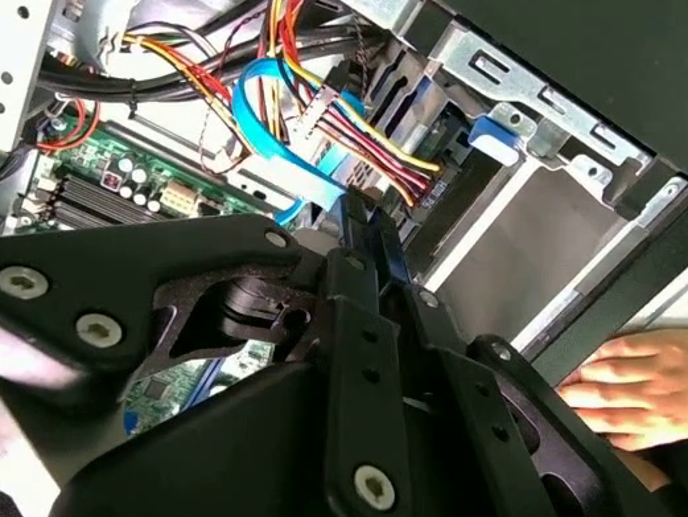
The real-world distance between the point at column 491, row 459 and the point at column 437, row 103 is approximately 0.138m.
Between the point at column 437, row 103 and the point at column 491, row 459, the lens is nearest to the point at column 491, row 459.
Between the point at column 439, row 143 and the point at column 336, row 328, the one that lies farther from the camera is the point at column 439, row 143.
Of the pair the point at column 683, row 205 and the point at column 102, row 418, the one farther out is the point at column 683, row 205.
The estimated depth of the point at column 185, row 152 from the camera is 0.324m.
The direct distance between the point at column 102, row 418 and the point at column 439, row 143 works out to 0.145m.
